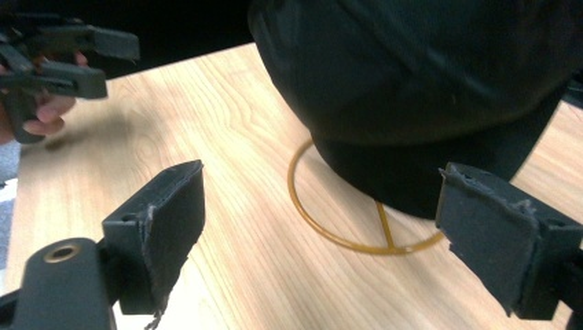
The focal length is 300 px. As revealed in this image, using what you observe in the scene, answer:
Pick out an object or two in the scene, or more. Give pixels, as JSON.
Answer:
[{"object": "ring", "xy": [323, 227]}, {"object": "cap", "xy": [428, 90]}]

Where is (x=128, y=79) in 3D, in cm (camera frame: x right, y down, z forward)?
(-23.8, -12.5, 43.5)

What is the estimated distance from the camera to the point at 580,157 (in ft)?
1.020

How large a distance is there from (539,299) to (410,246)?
0.602 ft

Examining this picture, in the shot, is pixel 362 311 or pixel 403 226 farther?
pixel 403 226

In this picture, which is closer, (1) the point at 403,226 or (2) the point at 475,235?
(2) the point at 475,235

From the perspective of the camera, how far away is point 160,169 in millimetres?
306

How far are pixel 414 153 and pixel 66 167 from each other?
1.106ft

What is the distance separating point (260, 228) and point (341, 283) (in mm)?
80

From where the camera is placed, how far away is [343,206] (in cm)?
27.0

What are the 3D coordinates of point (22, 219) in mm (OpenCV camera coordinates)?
(-239, 49, 264)

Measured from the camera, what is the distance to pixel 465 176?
83mm

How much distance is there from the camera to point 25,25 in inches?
10.33

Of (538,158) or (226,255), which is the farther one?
(538,158)

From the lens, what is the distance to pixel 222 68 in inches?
17.85

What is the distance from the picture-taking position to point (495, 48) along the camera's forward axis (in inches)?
5.23

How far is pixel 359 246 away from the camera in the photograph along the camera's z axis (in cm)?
23.9

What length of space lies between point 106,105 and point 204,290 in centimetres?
29.9
